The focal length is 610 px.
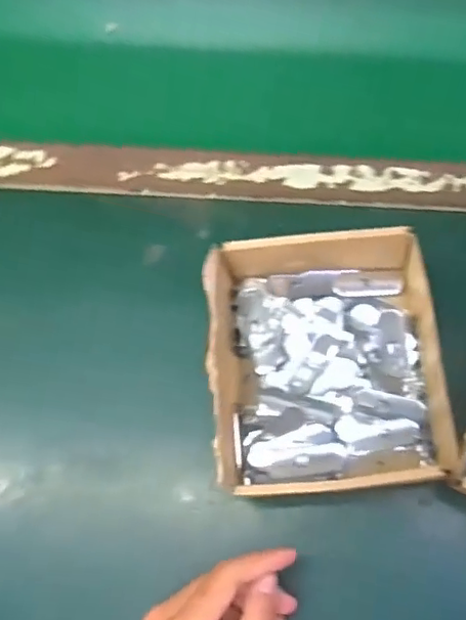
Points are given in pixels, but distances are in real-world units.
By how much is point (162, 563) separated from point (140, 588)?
2.1cm

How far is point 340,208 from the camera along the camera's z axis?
48.3cm

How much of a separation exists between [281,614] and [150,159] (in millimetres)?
360

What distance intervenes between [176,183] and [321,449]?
9.45 inches

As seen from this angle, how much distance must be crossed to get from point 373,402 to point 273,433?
7.3 cm

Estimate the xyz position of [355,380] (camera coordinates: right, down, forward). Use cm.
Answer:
(8.7, 5.0, 41.8)

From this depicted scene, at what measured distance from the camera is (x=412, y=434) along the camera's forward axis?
0.40 metres

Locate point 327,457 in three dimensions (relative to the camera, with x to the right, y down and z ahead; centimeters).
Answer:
(6.5, 10.1, 40.1)

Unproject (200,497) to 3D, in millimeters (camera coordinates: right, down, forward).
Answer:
(-20, 128, 412)

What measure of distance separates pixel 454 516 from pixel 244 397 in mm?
172

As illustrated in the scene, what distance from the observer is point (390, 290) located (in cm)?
43.6

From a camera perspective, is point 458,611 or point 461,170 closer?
point 458,611

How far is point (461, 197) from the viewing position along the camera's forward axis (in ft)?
1.53

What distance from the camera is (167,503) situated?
416 mm

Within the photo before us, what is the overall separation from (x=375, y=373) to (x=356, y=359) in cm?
1.6

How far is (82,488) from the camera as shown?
429mm

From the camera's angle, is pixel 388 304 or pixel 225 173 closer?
pixel 388 304

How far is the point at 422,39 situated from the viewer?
2.093 feet

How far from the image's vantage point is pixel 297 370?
1.380ft

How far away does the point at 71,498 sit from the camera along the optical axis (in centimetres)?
42.8
